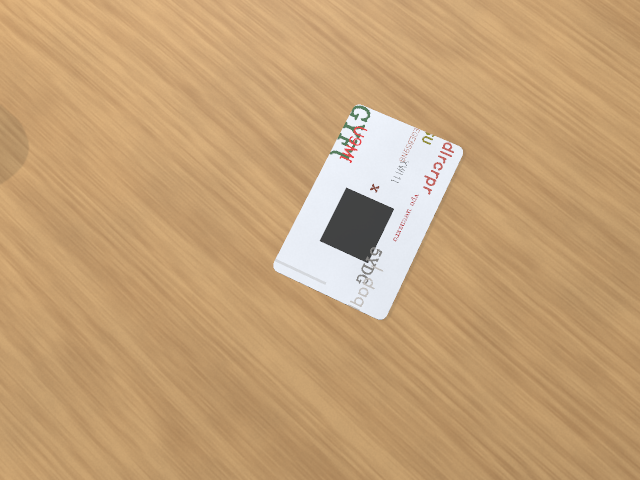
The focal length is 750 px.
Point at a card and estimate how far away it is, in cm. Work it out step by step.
Pixel: (368, 211)
Edge pixels: (327, 295), (407, 124)
Apparent size = √((407 - 327)² + (295 - 124)²) = 189 px
Real size ≈ 8.6 cm
Depth = focal length × real size / apparent size = 750 × 8.6 / 189 = 34.1 cm
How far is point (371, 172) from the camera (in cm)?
33.5
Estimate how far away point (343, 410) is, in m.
0.311
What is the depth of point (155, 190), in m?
0.340
